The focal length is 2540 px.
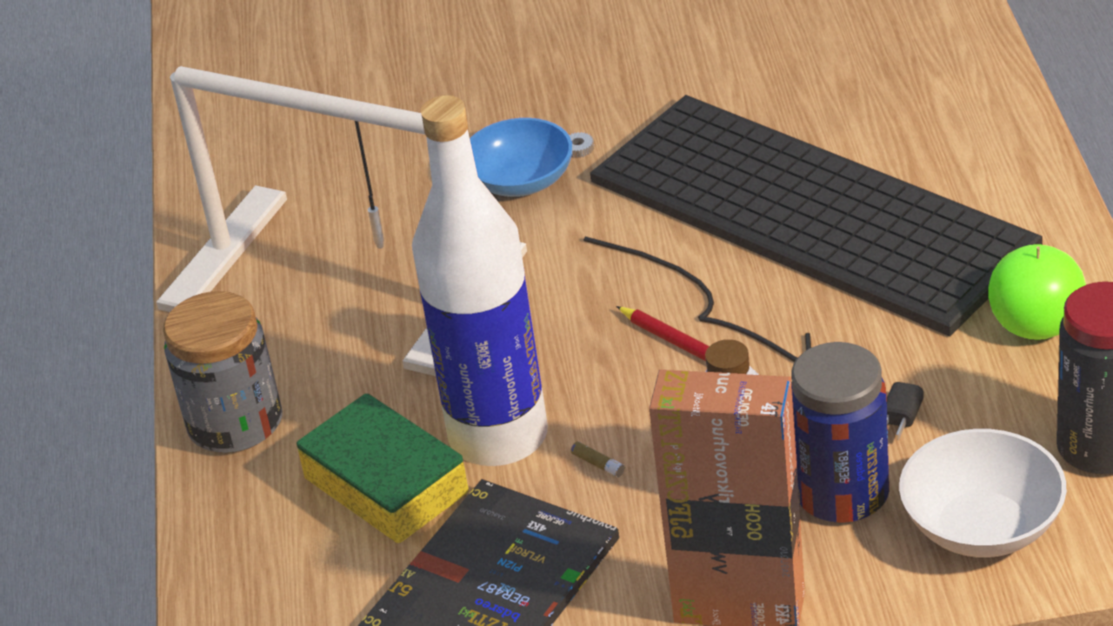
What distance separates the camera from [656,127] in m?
2.155

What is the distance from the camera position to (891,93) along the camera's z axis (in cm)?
218.4

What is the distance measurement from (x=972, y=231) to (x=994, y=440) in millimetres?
260

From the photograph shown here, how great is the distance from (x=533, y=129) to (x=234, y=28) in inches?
14.41

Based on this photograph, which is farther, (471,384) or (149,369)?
(149,369)

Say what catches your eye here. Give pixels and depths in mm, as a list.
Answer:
- keyboard (816,212): 2045 mm
- box (729,497): 1656 mm

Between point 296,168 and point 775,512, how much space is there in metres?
0.701

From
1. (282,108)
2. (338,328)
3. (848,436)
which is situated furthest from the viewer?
(282,108)

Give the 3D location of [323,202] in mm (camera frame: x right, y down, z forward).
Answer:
(-198, -94, 2155)

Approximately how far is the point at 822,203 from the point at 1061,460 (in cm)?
33.4

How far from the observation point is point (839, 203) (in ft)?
6.727

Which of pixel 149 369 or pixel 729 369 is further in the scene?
pixel 149 369

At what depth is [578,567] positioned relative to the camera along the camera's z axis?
1.784 meters

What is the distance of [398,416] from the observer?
74.13 inches

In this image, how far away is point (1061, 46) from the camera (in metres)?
3.262

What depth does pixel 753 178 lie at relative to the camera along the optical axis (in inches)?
82.16

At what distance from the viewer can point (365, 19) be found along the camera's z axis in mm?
2360

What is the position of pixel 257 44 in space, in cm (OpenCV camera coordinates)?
(-27.6, -24.8, 234.8)
